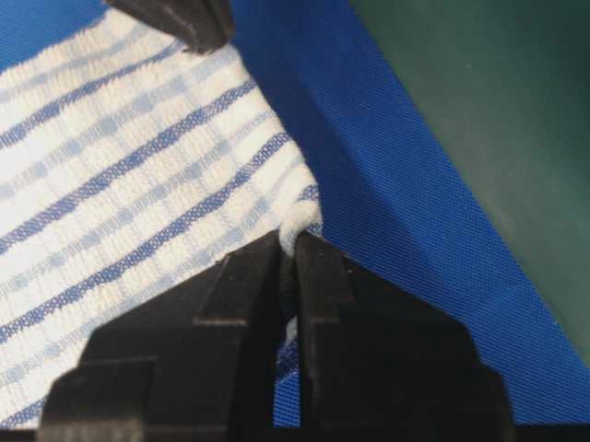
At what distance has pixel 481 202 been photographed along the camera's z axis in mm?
238

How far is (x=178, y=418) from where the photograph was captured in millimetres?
67

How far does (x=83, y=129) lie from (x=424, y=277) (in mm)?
130

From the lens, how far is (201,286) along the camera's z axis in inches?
4.17

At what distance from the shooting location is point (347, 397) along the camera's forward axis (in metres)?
0.07

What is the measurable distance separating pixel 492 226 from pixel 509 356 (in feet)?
0.17

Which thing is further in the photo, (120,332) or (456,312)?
(456,312)

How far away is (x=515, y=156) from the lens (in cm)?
24.1

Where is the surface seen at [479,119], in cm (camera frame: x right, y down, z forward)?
(7.7, -4.5, 24.5)

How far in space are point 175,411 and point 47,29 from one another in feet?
0.67

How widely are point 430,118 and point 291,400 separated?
0.419 ft

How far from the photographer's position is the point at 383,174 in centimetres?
23.6

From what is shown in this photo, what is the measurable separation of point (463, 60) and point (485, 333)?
11.3 cm

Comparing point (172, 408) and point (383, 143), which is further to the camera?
point (383, 143)

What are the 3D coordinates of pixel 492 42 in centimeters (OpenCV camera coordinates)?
(8.3, -7.7, 24.7)

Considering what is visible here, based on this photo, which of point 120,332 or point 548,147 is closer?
point 120,332

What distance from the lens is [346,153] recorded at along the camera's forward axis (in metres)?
0.24

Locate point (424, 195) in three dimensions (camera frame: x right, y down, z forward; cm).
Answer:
(5.3, -1.3, 23.6)

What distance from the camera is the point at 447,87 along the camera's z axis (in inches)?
9.82

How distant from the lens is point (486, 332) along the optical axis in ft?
0.72

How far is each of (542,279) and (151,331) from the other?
0.19 m
